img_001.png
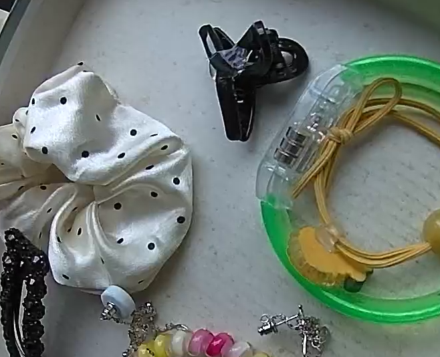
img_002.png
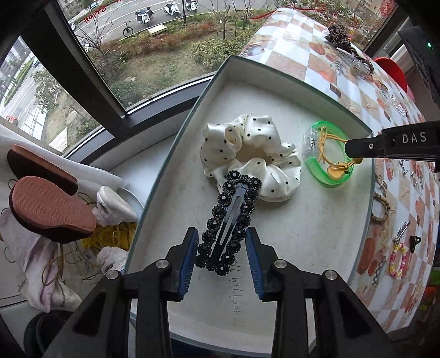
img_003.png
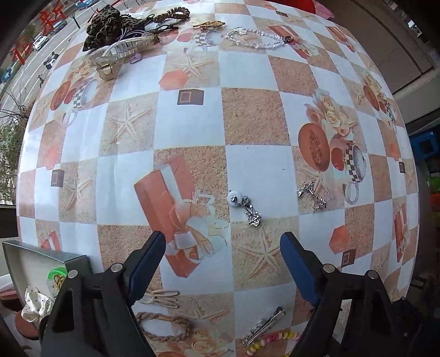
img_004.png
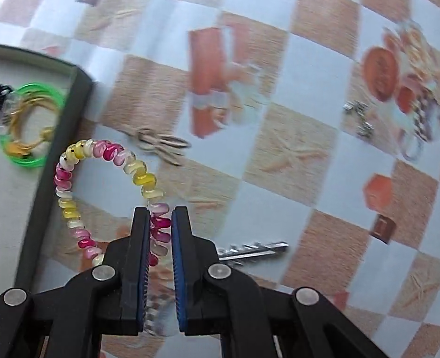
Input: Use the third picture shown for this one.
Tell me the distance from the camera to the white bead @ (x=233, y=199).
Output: The estimated depth of the white bead @ (x=233, y=199) from the camera is 141 millimetres.
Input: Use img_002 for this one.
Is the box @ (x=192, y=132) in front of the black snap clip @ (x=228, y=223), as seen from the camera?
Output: no
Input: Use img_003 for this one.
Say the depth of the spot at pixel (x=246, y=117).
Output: In camera coordinates, the spot at pixel (x=246, y=117) has a depth of 152 millimetres.
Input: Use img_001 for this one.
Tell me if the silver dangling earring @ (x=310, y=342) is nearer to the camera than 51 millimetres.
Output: no
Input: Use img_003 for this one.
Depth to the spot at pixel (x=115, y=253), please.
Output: The picture puts the spot at pixel (x=115, y=253) at a depth of 129 millimetres.
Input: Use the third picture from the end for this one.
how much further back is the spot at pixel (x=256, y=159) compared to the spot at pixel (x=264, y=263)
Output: Along the optical axis, the spot at pixel (x=256, y=159) is offset behind the spot at pixel (x=264, y=263) by 71 millimetres.
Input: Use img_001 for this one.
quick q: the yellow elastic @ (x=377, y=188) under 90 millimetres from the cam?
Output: no
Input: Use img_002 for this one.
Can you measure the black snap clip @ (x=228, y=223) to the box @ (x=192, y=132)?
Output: As the crow flies, the black snap clip @ (x=228, y=223) to the box @ (x=192, y=132) is 93 millimetres.
